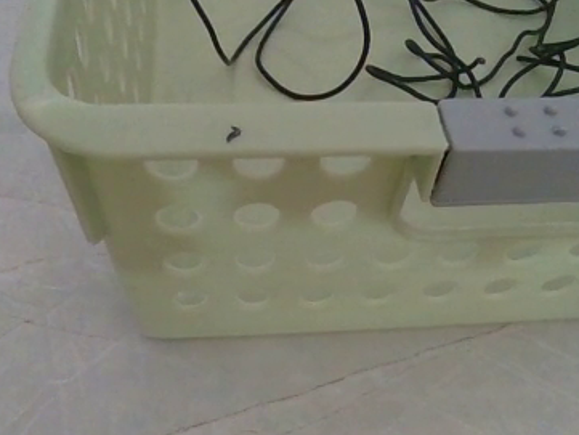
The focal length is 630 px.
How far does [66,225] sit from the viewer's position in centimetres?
18.3

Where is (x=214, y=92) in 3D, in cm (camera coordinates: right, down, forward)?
(-2.6, -4.3, 21.9)

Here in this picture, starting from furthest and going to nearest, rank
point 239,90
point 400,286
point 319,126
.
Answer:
point 239,90, point 400,286, point 319,126

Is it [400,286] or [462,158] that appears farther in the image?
[400,286]

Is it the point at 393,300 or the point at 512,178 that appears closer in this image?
the point at 512,178

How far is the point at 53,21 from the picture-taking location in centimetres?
10.7

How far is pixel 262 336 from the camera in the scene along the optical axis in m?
0.16

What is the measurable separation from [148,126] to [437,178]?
0.146 ft

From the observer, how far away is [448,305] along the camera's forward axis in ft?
0.51

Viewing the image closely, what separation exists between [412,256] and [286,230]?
0.097 feet

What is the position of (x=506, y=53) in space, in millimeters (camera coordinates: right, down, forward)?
(81, -61, 242)

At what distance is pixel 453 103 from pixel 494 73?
150 millimetres

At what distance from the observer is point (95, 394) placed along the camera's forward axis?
150 millimetres

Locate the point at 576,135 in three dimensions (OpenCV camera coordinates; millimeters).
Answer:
(42, -12, 95)

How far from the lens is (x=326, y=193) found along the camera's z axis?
110 millimetres

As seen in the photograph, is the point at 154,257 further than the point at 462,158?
Yes

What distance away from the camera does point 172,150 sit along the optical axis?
9.0 cm

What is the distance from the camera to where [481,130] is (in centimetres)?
9.4

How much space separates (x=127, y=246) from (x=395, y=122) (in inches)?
2.28

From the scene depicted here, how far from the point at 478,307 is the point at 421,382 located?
0.078 feet

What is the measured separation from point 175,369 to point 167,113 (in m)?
0.08

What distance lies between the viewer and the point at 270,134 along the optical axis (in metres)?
0.09

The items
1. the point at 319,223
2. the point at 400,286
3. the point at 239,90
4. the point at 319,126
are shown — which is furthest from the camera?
the point at 239,90
